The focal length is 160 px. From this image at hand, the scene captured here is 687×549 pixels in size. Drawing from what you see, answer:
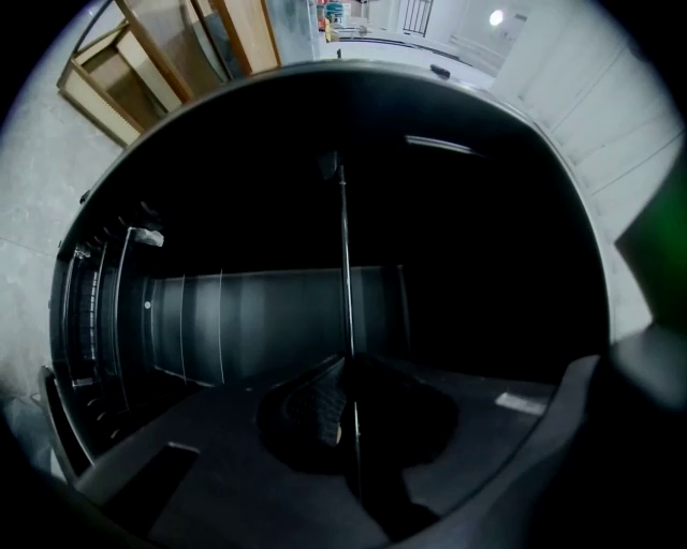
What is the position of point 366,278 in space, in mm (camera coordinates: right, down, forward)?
(44, 10, 334)

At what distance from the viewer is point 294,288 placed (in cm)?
32.5

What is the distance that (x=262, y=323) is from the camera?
1.017ft

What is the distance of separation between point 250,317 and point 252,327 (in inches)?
0.83

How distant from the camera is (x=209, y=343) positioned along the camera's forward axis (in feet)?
0.966

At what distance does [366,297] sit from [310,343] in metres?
0.146

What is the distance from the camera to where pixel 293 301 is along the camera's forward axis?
0.320m

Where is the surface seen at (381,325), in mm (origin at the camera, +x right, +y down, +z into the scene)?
(74, 105, 315)

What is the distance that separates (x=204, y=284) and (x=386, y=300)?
42.9cm

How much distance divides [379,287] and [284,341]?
0.223m

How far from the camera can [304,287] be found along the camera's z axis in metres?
0.326

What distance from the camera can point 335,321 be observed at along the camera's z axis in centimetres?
31.3

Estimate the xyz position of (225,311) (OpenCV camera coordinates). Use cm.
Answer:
(-26.7, 8.5, 31.2)

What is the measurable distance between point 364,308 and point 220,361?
349 millimetres

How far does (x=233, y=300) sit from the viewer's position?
0.317 m

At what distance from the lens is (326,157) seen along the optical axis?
11.3 centimetres

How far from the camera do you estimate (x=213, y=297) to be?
1.038 feet

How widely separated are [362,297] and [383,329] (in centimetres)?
7.9
